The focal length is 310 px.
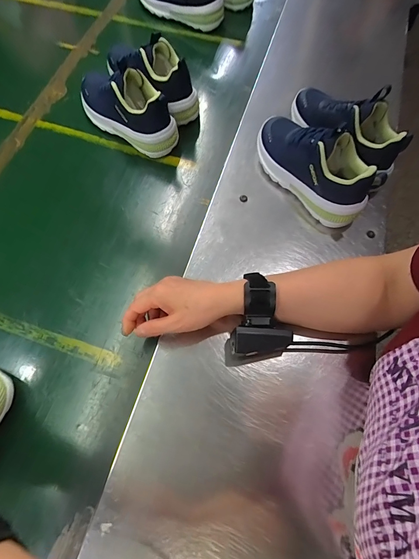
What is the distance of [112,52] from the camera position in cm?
57.2

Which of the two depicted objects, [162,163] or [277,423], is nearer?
[277,423]

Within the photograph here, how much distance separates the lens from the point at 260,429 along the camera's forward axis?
35.3 cm

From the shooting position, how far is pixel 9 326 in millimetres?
434

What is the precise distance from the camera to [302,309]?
1.194 ft

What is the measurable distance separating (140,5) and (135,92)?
34.9 cm

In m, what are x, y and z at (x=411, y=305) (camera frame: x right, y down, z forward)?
(0.232, 0.030, 0.355)

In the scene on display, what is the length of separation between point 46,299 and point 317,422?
16.12 inches

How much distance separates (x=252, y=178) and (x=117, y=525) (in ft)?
1.582

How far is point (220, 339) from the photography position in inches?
15.45

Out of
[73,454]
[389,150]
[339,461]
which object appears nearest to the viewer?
[339,461]

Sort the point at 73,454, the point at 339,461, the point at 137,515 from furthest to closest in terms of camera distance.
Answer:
the point at 73,454
the point at 339,461
the point at 137,515

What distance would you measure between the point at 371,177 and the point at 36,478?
604 millimetres

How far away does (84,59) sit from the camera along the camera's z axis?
62.9cm

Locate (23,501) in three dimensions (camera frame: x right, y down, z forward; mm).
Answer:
(-239, 285, 396)

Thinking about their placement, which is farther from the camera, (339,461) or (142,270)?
(142,270)

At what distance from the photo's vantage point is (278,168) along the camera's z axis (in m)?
0.470

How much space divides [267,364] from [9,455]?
374 mm

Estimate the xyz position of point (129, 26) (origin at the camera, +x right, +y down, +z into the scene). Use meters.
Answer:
(-0.177, -0.562, 0.688)

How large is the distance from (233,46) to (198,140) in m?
0.291

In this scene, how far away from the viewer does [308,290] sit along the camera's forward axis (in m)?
0.358

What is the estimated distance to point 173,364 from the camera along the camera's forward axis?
381mm

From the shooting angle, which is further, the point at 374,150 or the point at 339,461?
the point at 374,150
